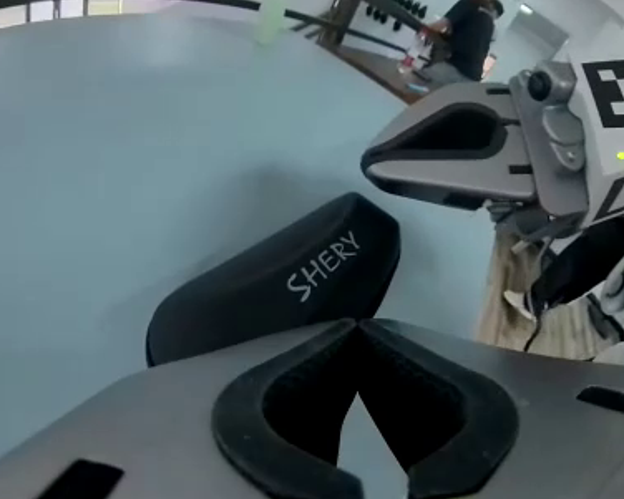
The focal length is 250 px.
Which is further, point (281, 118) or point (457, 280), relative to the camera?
point (281, 118)

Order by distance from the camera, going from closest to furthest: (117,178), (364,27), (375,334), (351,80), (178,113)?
(375,334)
(117,178)
(178,113)
(351,80)
(364,27)

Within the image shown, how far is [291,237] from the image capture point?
0.14 meters

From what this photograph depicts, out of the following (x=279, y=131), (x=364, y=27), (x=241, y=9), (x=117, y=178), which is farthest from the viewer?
(x=364, y=27)

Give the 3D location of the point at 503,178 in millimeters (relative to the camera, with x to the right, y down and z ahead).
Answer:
(104, -35, 108)

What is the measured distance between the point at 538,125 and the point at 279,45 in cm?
58.7

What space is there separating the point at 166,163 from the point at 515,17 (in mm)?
5160

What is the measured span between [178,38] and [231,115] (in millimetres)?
267

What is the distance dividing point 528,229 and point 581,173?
6.4 centimetres

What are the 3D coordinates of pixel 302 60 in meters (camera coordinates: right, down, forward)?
(-0.032, -0.407, 0.450)

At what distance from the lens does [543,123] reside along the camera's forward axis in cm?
8.9

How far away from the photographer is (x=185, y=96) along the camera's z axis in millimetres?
245

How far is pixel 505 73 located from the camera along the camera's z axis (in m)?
3.00

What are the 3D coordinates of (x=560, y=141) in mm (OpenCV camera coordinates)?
(128, -50, 84)

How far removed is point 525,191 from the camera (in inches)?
4.01

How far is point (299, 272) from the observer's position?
13.1cm

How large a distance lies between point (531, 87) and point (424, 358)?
15.6 centimetres

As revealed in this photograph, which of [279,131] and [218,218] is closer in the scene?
[218,218]

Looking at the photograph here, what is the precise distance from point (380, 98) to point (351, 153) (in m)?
0.30

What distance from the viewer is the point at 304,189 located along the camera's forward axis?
22.9 centimetres

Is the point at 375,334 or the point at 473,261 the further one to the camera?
the point at 473,261

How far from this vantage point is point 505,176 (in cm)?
10.8

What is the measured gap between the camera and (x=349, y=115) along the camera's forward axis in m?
0.36
